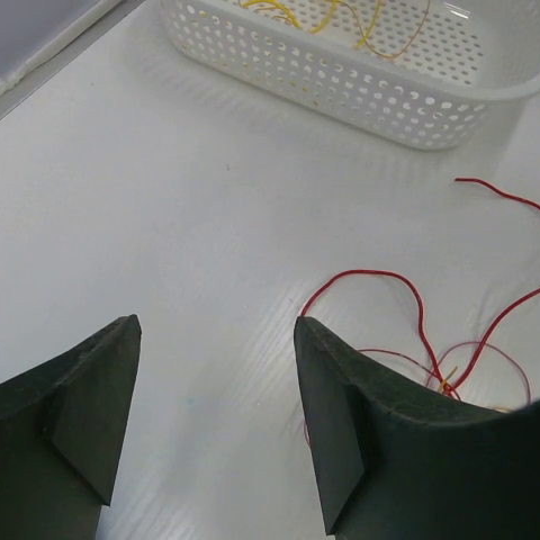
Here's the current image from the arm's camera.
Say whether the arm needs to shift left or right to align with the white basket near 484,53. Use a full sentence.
With the gripper as reference, the white basket near 484,53 sits to the right.
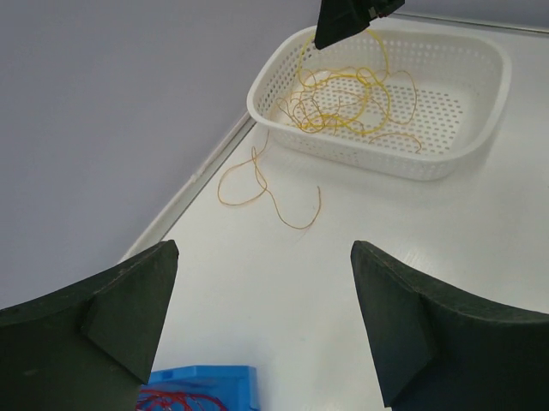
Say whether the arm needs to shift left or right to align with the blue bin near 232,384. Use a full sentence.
With the gripper as reference, the blue bin near 232,384 sits to the left.
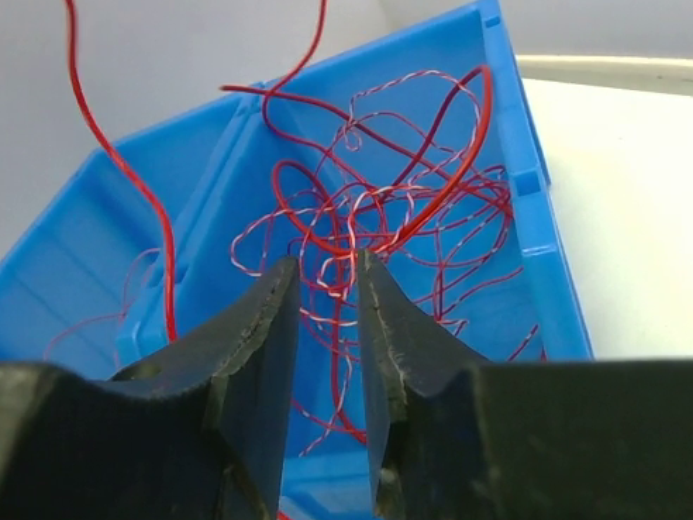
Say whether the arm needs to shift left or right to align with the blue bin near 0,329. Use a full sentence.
With the gripper as reference, the blue bin near 0,329 sits to the left.
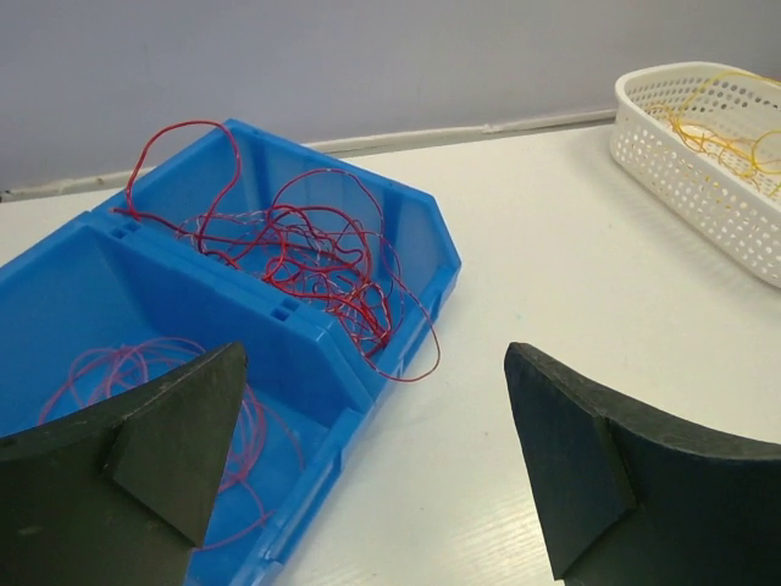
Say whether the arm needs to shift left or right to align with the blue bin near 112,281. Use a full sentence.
With the gripper as reference, the blue bin near 112,281 sits to the left.
